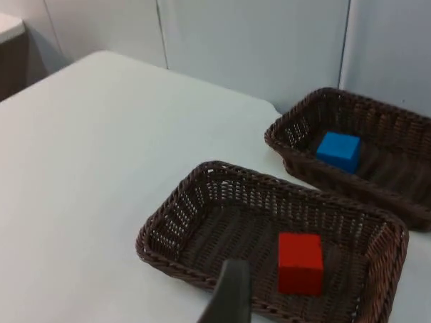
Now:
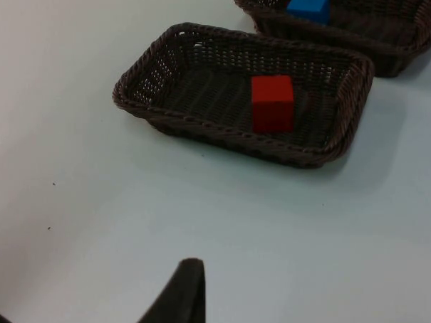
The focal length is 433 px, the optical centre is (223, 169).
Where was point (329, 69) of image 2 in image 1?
[360, 225]
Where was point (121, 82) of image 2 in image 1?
[146, 228]
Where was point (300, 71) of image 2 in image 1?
[329, 223]
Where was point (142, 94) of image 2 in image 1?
[166, 237]
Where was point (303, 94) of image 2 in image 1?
[331, 248]
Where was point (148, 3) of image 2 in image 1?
[180, 122]
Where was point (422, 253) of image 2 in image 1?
out of view
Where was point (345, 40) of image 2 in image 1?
[377, 195]
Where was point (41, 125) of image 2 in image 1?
[61, 259]
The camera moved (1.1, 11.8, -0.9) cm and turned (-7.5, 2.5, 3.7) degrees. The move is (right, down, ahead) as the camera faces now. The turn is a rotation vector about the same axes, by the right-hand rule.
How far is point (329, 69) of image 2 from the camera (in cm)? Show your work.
Match in image 1: (360, 225)
Lens distortion: small
With the camera's turn undone = (360, 225) rotated by (7.5, -2.5, -3.7) degrees = (340, 160)
Shift in y = 160 - 69 = 91 px
Pixels from centre = 160 - 169 = -9 px
Depth = (focal length * move down - pixels from centre * move ahead) / shift = (433 * 11.8 - (-9) * (-0.9)) / 91 = (5109.4 - 8.1) / 91 = 5101.3 / 91 = 56.1 cm
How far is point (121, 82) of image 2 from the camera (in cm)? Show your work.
Match in image 1: (146, 228)
Lens distortion: small
With the camera's turn undone = (146, 228) rotated by (7.5, -2.5, -3.7) degrees = (129, 177)
Shift in y = 177 - 82 = 95 px
Pixels from centre = 177 - 169 = 8 px
Depth = (focal length * move down - pixels from centre * move ahead) / shift = (433 * 11.8 - 8 * (-0.9)) / 95 = (5109.4 - (-7.2)) / 95 = 5116.6 / 95 = 53.9 cm
